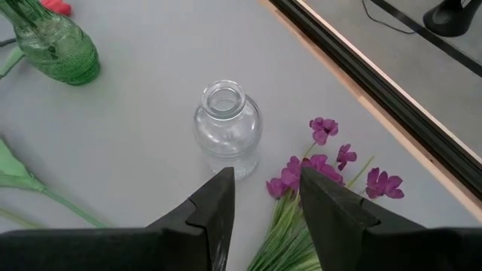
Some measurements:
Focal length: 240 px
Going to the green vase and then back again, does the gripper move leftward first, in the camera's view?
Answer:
yes
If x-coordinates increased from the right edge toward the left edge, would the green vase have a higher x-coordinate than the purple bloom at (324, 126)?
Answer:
yes
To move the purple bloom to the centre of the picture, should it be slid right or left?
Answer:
left
